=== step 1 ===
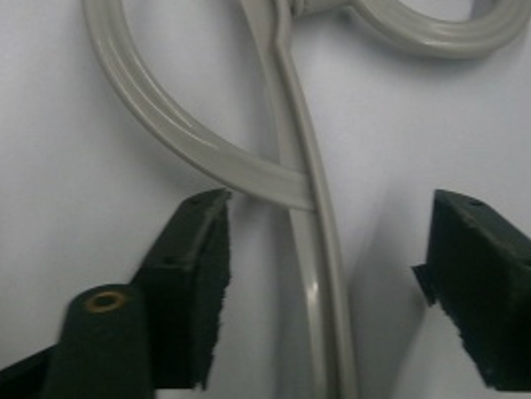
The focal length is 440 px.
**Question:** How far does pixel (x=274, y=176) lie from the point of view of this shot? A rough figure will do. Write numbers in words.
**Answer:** Four inches

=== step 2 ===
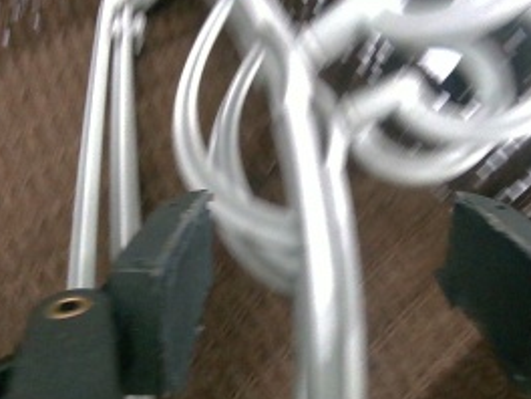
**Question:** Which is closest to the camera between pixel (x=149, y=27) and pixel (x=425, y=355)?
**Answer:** Pixel (x=425, y=355)

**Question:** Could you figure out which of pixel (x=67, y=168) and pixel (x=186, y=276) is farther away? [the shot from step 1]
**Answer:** Pixel (x=67, y=168)

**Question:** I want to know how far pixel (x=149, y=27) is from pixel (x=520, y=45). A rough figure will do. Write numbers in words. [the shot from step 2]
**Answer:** Nine inches

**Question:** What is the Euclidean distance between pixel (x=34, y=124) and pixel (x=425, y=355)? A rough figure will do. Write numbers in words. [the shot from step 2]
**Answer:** Ten inches

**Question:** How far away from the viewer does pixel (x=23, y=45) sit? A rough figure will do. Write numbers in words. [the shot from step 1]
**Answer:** Five inches

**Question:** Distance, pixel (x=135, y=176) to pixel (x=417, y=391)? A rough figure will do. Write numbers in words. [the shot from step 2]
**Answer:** Seven inches

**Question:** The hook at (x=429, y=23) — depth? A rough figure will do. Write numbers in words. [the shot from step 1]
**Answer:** Five inches

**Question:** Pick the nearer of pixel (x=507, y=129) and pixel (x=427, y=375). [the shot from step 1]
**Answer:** Pixel (x=427, y=375)

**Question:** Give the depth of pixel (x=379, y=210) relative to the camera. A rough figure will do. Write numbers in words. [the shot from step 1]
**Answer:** Five inches

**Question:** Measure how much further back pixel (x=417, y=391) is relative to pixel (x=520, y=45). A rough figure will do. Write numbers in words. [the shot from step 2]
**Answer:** Two inches

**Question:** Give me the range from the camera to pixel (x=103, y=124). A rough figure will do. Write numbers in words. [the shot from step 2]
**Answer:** Ten inches

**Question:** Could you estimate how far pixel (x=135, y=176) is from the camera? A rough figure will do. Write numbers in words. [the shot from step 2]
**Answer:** Ten inches

